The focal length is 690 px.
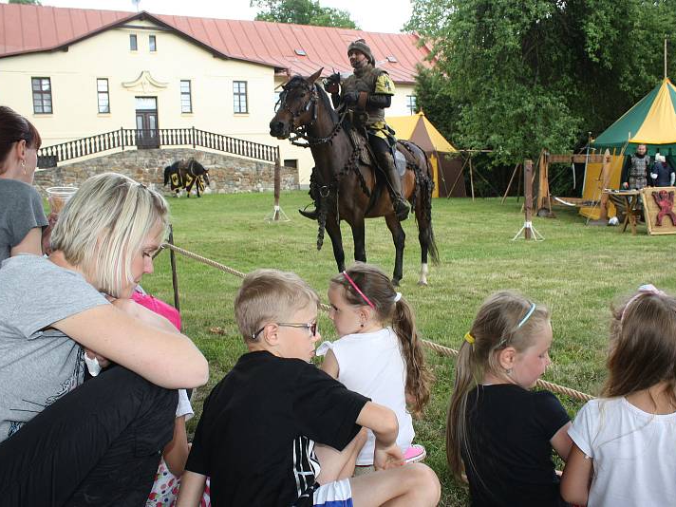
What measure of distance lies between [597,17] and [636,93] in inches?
134

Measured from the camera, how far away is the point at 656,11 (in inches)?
791

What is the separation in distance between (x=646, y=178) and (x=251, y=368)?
17349 millimetres

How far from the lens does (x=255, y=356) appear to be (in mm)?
2354

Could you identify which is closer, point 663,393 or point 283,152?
point 663,393

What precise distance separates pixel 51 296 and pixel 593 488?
202 cm

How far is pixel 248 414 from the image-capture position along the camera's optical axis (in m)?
2.22

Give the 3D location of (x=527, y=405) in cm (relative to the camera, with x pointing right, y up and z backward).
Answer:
(74, -60, -268)

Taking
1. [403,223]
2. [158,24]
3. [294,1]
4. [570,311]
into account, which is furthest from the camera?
[294,1]

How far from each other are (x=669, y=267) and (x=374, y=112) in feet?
16.5

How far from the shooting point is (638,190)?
15.9 meters

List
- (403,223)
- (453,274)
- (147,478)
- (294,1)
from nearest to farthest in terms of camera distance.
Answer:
1. (147,478)
2. (453,274)
3. (403,223)
4. (294,1)

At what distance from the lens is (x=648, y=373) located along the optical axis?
2.41 meters

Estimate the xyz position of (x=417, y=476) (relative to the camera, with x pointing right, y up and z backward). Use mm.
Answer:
(296, -831, -2558)

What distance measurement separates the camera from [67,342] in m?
2.15

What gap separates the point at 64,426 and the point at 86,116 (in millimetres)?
38195

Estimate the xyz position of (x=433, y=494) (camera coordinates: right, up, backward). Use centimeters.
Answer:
(36, -90, -257)

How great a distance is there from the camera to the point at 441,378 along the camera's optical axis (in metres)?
4.94

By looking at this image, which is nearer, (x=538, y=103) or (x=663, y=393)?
(x=663, y=393)

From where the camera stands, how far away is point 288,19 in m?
64.7

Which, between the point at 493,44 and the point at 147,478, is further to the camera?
the point at 493,44

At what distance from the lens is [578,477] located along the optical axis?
2.58 m

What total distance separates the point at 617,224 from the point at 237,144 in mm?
23260
